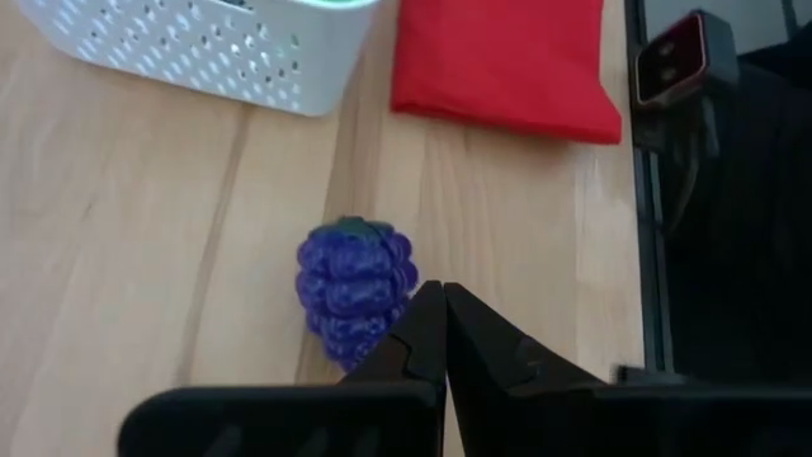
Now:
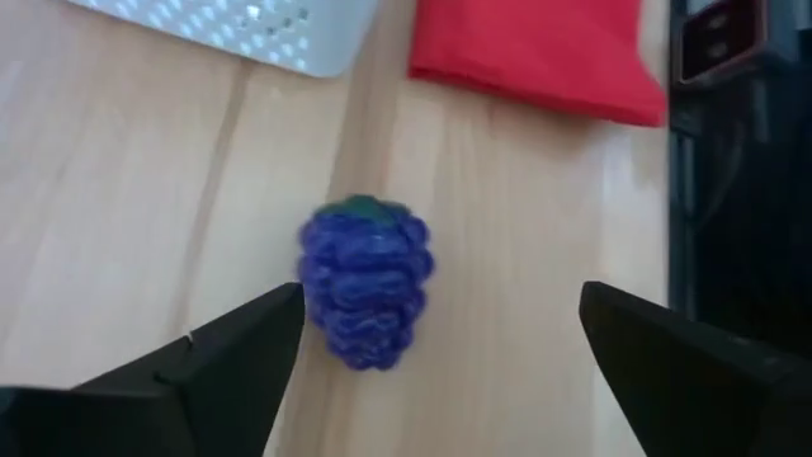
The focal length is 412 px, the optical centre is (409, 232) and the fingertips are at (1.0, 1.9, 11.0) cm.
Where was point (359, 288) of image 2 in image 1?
[350, 297]
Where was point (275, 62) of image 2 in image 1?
[272, 105]
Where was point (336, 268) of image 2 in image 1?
[329, 279]
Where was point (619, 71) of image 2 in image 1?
[580, 96]
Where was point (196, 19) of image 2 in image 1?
[203, 73]
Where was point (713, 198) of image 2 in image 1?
[678, 208]
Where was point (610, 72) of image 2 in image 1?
[571, 98]
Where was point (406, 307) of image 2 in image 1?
[392, 313]
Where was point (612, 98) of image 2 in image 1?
[573, 120]
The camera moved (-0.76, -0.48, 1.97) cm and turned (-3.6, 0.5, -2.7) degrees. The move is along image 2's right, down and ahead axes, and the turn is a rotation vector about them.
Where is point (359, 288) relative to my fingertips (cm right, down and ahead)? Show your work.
Same point in image 1: (350, 297)
Lens distortion: small
Corrected for the turn = (350, 297) rotated by (3.6, -0.5, 2.7) degrees = (344, 268)
Parallax in y = 268 − 288 = -20 px
Pixels from centre = 268 − 232 = 36 px
Depth = (focal length × move down − pixels from centre × move ahead) ÷ parallax = (412 × (-0.48) − 36 × 1.97) ÷ (-20) = (-197.76 − 70.92) ÷ (-20) = -268.68 ÷ (-20) = 13.4 cm
Right of the camera = (x − centre x) × depth ÷ focal length = (359 − 409) × 13.4 ÷ 412 = -1.6 cm
Down from the camera = (y − centre y) × depth ÷ focal length = (288 − 232) × 13.4 ÷ 412 = 1.8 cm
From the fingertips = (right, down, depth) − fingertips = (-1.6, 1.8, 13.4) − (1.0, 1.9, 11.0) = (-2.6, -0.1, 2.4) cm
Is that point where the fingertips would close? no
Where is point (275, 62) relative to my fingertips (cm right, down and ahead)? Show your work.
Same point in image 1: (272, 105)
Lens distortion: small
Corrected for the turn = (272, 105) rotated by (3.6, -0.5, 2.7) degrees = (272, 69)
Parallax in y = 69 − 62 = 7 px, too small to triangulate
Estimated depth ≈ 16.9 cm
Right of the camera = (x − centre x) × depth ÷ focal length = (275 − 409) × 16.9 ÷ 412 = -5.5 cm
Down from the camera = (y − centre y) × depth ÷ focal length = (62 − 232) × 16.9 ÷ 412 = -7.0 cm
From the fingertips = (right, down, depth) − fingertips = (-5.5, -7.0, 16.9) − (1.0, 1.9, 11.0) = (-6.5, -8.9, 5.9) cm
Is that point where the fingertips would close? no
